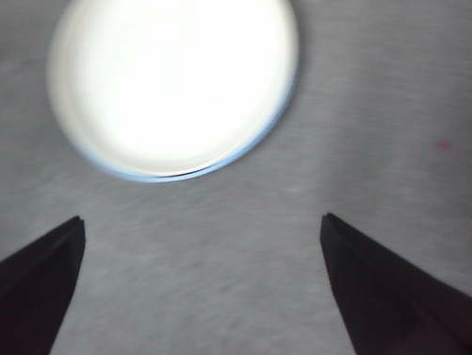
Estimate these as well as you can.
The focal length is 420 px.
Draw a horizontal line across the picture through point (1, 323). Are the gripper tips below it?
No.
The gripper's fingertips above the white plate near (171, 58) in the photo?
No.
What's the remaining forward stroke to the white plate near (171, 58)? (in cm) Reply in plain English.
Along where the gripper points, the separation between its tips and the white plate near (171, 58) is 27.6 centimetres.
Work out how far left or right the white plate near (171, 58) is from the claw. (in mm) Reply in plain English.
The lateral move that lines the hand up with the white plate near (171, 58) is 28 millimetres left.
